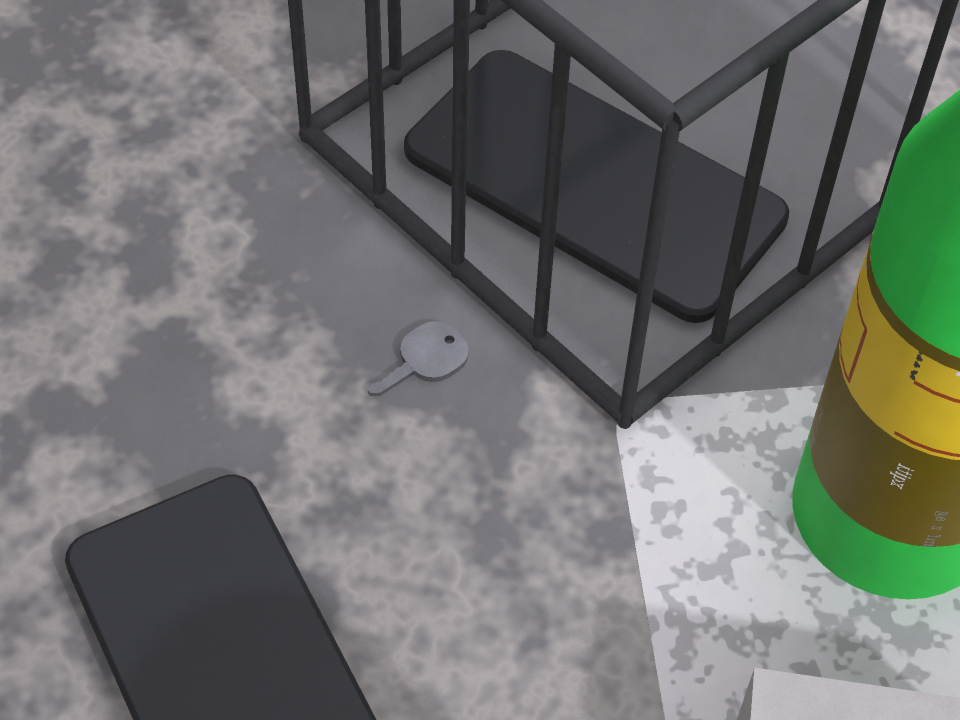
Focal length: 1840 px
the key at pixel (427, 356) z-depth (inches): 28
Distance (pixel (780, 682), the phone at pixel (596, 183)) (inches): 10
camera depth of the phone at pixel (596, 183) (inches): 30
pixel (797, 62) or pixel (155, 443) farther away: pixel (797, 62)
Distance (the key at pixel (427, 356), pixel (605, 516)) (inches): 4
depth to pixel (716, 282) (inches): 29
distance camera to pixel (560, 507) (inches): 27
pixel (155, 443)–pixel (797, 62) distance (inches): 13
